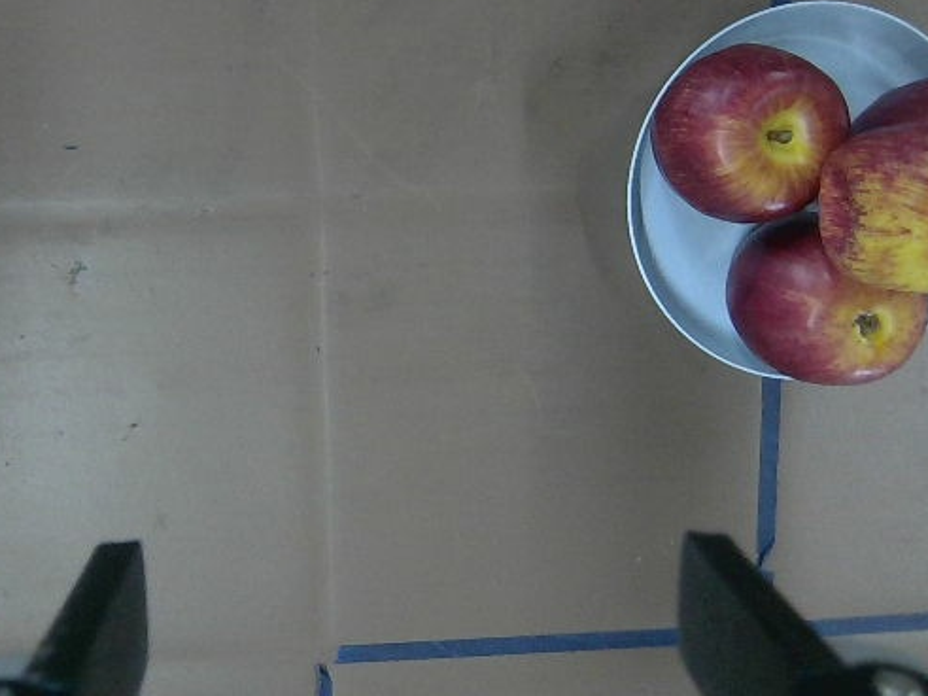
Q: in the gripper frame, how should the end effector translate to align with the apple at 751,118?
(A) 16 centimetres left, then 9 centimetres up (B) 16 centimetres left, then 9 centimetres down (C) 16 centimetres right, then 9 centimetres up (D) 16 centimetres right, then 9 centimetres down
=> (C) 16 centimetres right, then 9 centimetres up
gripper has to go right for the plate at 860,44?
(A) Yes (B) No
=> (A) Yes
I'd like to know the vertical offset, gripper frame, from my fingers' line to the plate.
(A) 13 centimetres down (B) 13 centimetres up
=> (B) 13 centimetres up
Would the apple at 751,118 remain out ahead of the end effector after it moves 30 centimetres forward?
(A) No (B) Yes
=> (A) No
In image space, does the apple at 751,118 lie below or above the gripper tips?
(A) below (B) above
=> (B) above
